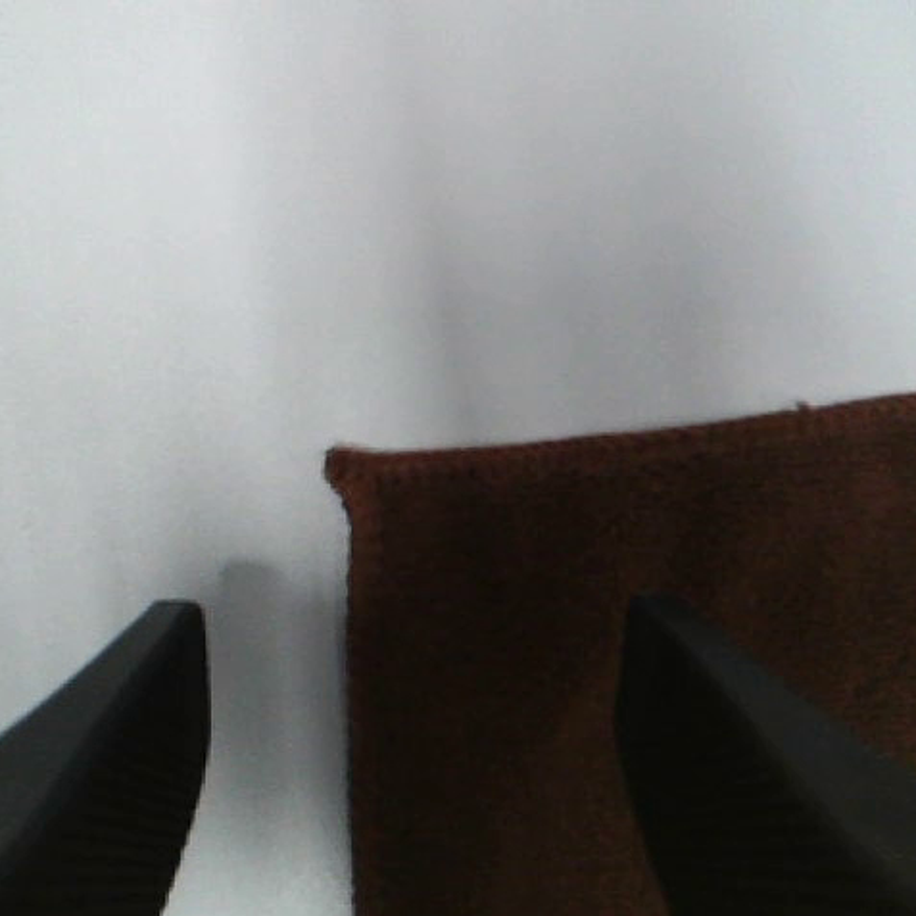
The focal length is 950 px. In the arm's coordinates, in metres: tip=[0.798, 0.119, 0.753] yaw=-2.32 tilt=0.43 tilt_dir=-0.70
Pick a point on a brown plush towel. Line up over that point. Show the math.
Brown plush towel: pixel (851, 536)
Where the gripper would land: (410, 635)
Error right in the image ~ 0.068 m
Error up in the image ~ 0.017 m
Image right, in the arm's axes = (cos(yaw), sin(yaw)) = (cos(-2.32), sin(-2.32)) = (-0.681, -0.732)
Image up, in the arm's axes = (-sin(yaw), cos(yaw)) = (0.732, -0.681)
Move = error right * image right + error up * image up = 0.068 * (-0.681, -0.732) + 0.017 * (0.732, -0.681) = (-0.034, -0.061) m
Target = tip + move = (0.798, 0.119) + (-0.034, -0.061) = (0.764, 0.058) m
Length of the move = sqrt((-0.034)**2 + (-0.061)**2) = 0.070 m
Lined up already (within 0.02 m)? 0.070 >= 0.02, so no
